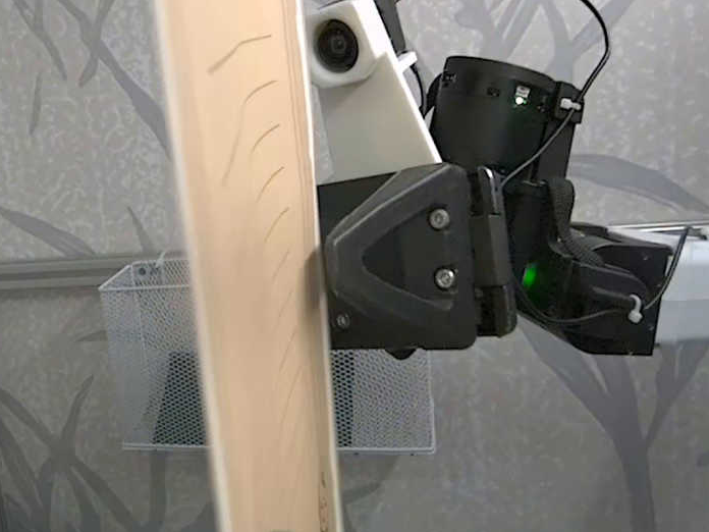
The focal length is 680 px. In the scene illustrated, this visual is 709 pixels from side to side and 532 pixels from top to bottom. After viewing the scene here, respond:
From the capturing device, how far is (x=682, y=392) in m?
0.81

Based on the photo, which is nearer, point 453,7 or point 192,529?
point 453,7

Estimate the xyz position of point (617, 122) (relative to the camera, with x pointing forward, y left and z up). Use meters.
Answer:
(0.743, -0.267, 0.142)

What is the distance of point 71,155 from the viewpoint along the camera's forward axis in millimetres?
802

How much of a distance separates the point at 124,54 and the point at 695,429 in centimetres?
74.5

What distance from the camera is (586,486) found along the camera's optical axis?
0.85 meters

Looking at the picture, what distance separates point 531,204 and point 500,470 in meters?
0.55

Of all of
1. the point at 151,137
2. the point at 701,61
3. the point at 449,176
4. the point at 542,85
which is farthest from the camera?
the point at 151,137

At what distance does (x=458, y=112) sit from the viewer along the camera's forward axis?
0.36 m

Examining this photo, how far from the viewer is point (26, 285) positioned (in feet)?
2.74

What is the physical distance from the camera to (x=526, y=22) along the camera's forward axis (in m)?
0.72

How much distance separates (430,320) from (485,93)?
0.484 feet

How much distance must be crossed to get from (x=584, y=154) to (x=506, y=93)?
0.44 metres

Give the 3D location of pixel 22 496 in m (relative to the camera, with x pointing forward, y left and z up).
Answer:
(0.935, 0.464, -0.298)

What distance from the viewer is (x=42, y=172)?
811mm

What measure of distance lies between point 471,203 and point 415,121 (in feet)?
0.14

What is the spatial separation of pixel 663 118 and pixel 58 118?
678 mm

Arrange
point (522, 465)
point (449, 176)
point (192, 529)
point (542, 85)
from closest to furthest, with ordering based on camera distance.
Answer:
point (449, 176), point (542, 85), point (522, 465), point (192, 529)

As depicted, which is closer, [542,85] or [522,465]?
[542,85]

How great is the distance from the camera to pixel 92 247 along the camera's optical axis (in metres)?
0.83

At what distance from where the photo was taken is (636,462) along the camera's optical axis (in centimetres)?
83.7

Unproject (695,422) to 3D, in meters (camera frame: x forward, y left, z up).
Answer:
(0.818, -0.357, -0.151)

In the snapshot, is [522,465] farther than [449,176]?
Yes
